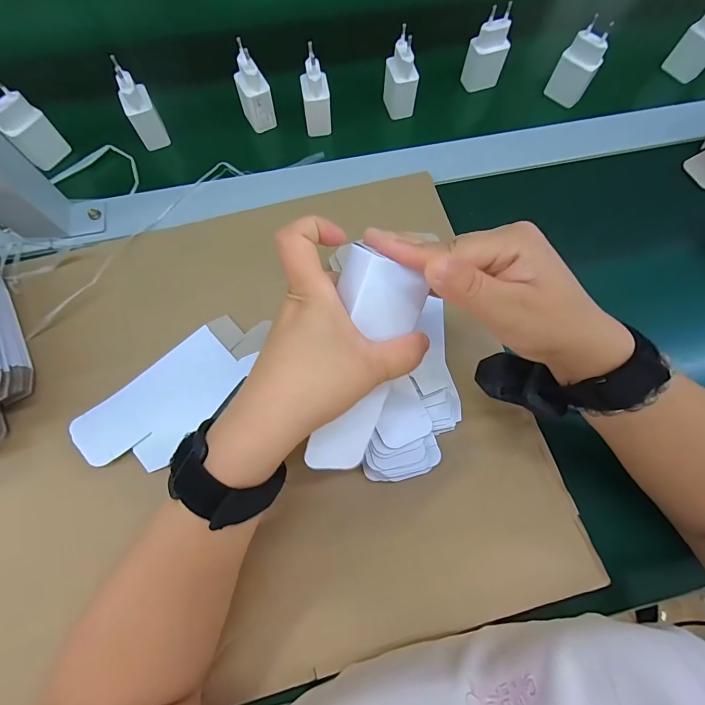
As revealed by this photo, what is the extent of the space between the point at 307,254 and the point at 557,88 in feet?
1.45

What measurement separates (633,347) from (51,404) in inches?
17.04

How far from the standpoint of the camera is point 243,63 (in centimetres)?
37.8

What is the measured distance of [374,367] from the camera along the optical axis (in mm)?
194

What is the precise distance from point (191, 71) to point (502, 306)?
779 millimetres

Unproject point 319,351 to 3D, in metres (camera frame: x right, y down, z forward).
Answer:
(-0.016, 0.000, 0.183)

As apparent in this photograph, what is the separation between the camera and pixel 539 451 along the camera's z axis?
306 mm

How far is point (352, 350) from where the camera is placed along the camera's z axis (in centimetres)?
18.9

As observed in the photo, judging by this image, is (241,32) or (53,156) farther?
(241,32)

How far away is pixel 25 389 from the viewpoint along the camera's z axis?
31.0cm

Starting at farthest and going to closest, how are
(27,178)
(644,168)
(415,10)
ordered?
(415,10) → (644,168) → (27,178)

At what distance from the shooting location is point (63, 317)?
1.084 ft

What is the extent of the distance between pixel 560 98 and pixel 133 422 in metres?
0.57

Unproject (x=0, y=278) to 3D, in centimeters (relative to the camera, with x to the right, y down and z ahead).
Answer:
(-32.0, -6.7, 34.3)

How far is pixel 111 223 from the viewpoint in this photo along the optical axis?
1.231 feet

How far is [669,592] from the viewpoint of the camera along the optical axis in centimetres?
27.1

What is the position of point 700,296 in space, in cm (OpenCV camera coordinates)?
(41.2, -6.7, 44.6)

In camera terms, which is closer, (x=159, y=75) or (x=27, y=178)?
(x=27, y=178)

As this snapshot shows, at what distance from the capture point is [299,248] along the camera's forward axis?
0.19m

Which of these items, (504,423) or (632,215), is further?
(632,215)

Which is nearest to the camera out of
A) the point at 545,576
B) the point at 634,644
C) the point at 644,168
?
the point at 634,644

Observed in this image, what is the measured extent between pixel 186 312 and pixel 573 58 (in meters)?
0.51

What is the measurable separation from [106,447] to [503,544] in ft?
1.05
